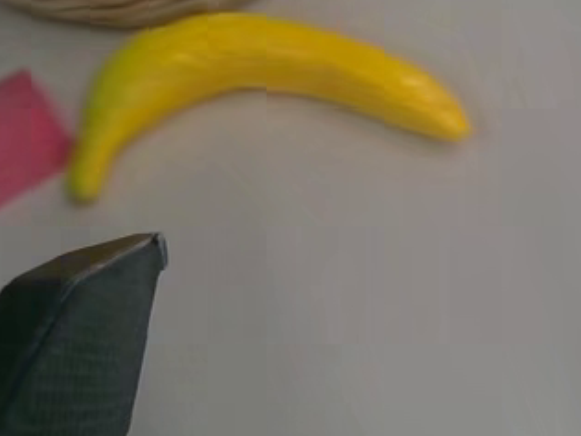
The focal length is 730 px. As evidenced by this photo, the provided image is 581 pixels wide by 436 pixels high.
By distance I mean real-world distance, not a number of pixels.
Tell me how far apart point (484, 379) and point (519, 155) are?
9.5 centimetres

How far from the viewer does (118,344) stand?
0.296ft

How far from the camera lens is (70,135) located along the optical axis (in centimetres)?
30.0

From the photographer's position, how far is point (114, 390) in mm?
89

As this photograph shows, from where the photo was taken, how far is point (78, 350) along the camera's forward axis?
0.252 ft

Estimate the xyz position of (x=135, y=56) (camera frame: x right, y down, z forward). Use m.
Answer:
(-0.059, -0.063, 0.286)

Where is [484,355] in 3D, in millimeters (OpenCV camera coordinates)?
(68, 48, 252)

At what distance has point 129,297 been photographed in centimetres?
9.4

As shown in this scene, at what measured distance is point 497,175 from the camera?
0.939 feet

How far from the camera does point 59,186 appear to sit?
310mm

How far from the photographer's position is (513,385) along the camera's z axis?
0.803ft

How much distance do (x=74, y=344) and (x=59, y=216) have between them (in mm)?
239

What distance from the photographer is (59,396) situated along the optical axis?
7.2 cm

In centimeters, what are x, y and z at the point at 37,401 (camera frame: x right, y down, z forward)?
(-2.2, 1.6, 6.8)
